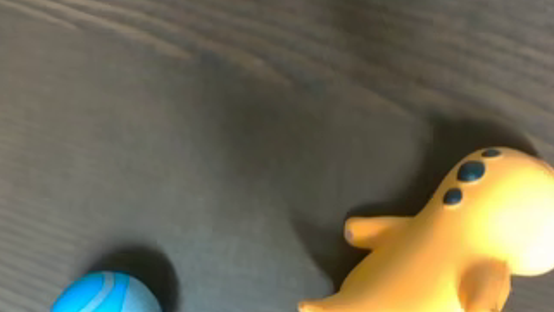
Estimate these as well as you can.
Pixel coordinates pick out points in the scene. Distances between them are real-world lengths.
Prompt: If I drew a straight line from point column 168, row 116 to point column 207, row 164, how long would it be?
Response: ~3.8 centimeters

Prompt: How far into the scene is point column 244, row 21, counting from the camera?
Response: ~35.0 centimeters

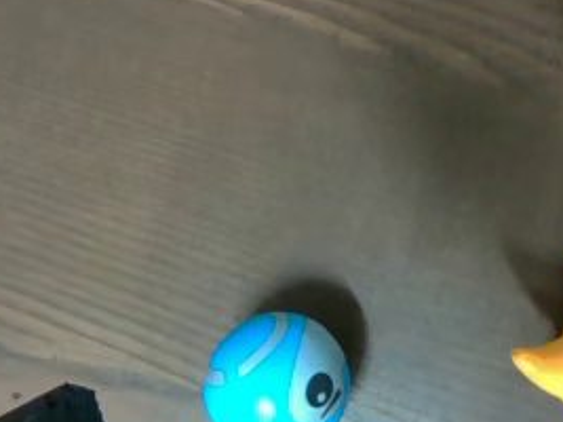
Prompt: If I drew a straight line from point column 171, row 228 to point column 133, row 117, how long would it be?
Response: ~6.1 centimeters

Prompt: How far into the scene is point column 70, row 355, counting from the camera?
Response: ~35.3 centimeters

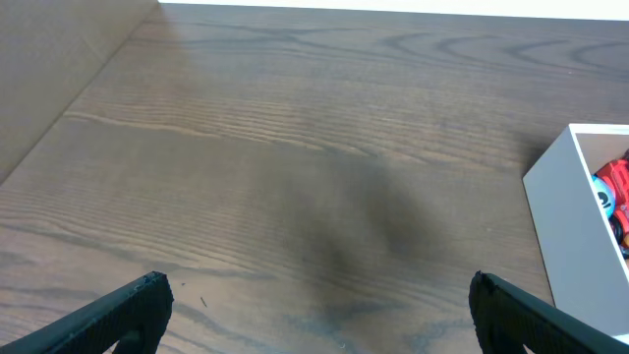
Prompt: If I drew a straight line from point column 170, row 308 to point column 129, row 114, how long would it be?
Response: ~51.4 centimeters

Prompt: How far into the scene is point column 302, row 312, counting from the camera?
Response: ~33.3 centimeters

